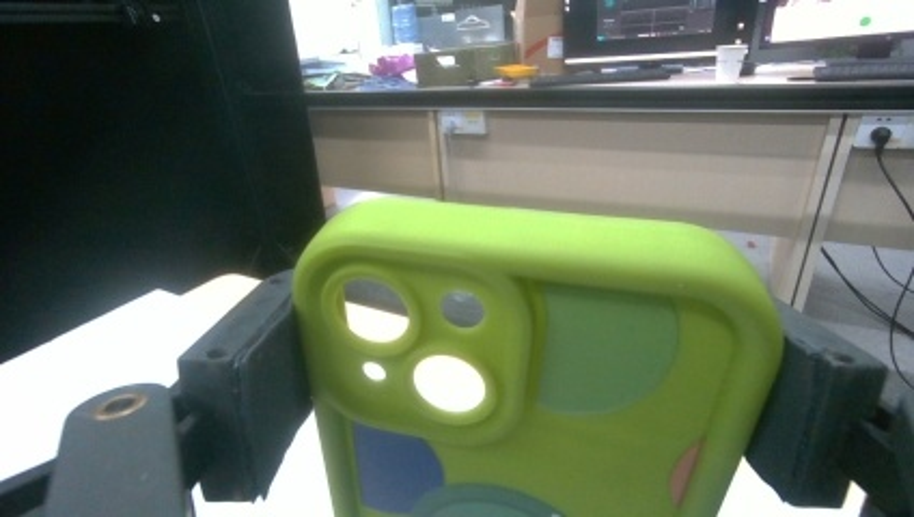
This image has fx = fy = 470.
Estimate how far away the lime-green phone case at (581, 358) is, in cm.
7.7
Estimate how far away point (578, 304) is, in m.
0.07
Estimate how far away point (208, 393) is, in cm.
6.6
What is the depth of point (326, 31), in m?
3.73
